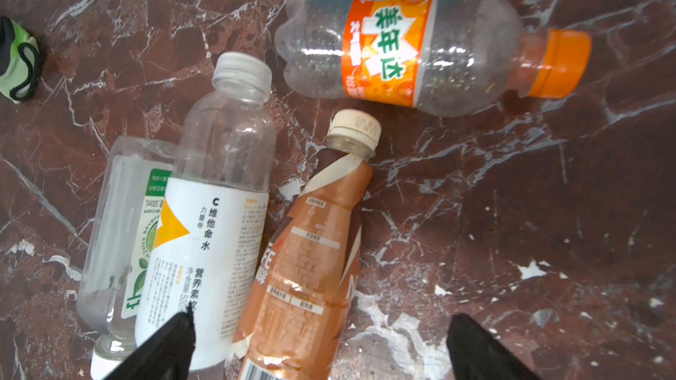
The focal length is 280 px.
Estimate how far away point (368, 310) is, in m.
0.18
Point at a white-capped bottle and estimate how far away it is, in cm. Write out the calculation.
Position in the image: (209, 236)
Edges: (164, 199), (263, 222)
Apparent size = sqrt((263 - 164)^2 + (222 - 199)^2) = 102 px
True size: about 6.1 cm
Depth = focal length * true size / apparent size = 280 * 6.1 / 102 = 16.7 cm
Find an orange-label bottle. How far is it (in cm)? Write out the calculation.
Position in the image: (386, 26)
Edges: (343, 35), (421, 50)
Apparent size = sqrt((421 - 343)^2 + (50 - 35)^2) = 79 px
True size: about 4.1 cm
Depth = focal length * true size / apparent size = 280 * 4.1 / 79 = 14.5 cm
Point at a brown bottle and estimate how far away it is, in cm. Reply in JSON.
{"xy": [280, 359], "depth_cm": 13.5}
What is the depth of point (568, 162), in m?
0.16
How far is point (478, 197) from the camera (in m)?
0.17
